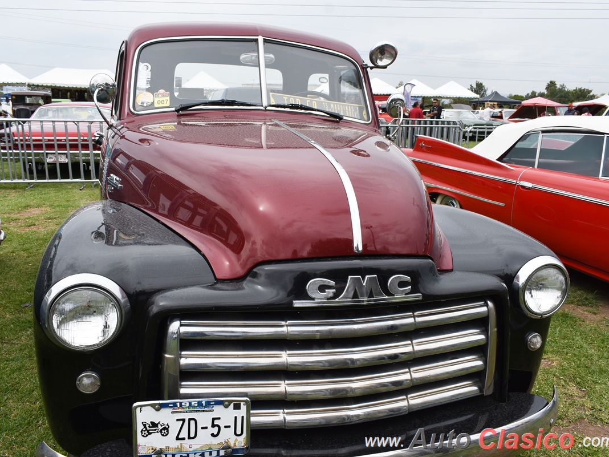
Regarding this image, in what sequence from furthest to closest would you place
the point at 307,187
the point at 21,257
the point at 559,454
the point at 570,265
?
the point at 21,257 > the point at 570,265 > the point at 559,454 > the point at 307,187

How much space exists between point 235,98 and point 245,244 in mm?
1542

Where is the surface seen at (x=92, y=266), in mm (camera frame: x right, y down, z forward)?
(-673, 120, 1605)

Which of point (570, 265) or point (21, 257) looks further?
point (21, 257)

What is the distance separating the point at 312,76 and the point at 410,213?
66.7 inches

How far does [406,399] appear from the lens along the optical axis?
5.86 ft

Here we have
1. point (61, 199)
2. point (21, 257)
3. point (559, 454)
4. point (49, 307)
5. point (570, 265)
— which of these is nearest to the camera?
point (49, 307)

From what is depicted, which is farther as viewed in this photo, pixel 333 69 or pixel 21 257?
pixel 21 257

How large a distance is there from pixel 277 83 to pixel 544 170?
2.95m

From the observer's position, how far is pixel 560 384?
9.96ft

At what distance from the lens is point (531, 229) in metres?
4.56

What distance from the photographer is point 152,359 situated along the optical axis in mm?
1611

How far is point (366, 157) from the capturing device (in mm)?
2160

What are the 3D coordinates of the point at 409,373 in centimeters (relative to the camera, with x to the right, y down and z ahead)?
(37, 51, 178)

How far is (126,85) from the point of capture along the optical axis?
9.92 feet

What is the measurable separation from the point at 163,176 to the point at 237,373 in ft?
3.03

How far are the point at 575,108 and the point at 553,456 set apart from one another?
24491mm

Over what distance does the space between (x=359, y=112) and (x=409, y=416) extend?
6.86 feet

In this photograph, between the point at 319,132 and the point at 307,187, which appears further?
the point at 319,132

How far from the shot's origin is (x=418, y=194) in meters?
2.05

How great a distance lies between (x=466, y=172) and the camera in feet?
17.4

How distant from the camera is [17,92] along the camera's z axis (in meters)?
22.5

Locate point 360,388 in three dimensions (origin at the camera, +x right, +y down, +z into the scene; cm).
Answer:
(19, 53, 169)
